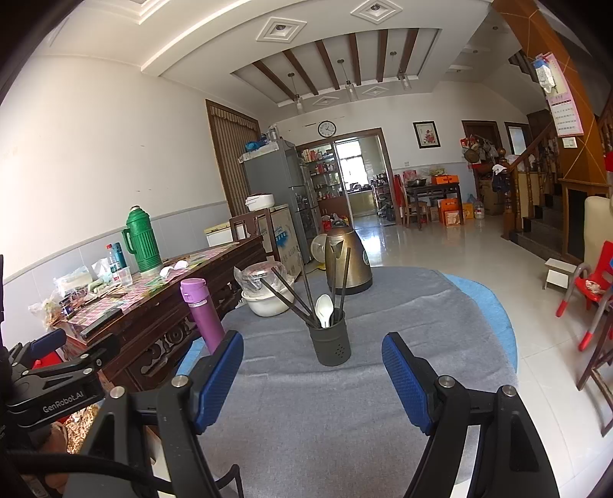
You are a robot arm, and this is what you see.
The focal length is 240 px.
[request] Distance from camera to the purple thermos at (202,312): does it exceed 20 centimeters? Reply YES or NO. (Use 'absent' if it's out of view.)
[reply] YES.
[request] Point to the grey tablecloth. (Use 'absent' if it's out of view.)
[reply] (344,402)
[request] Estimate how far from the lens the white spoon at (324,308) is. Answer in a sentence. (Use 'absent' if it's out of view.)
[reply] The white spoon at (324,308) lies at roughly 48.7 centimeters from the camera.
[request] Along the viewing direction, how far away is the bronze kettle at (358,264)? Answer in a sentence. (Use 'absent' if it's out of view.)
[reply] From where the picture was taken, the bronze kettle at (358,264) is about 73.6 centimeters away.
